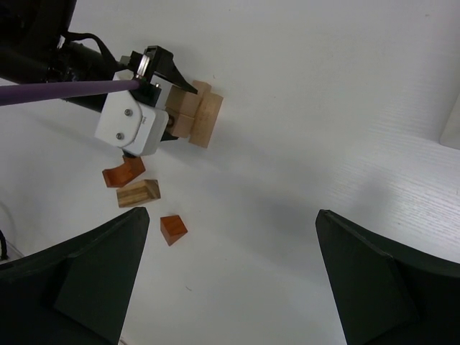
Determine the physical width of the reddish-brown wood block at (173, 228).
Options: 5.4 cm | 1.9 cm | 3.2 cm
3.2 cm
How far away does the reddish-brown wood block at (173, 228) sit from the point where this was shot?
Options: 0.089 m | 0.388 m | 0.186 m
0.388 m
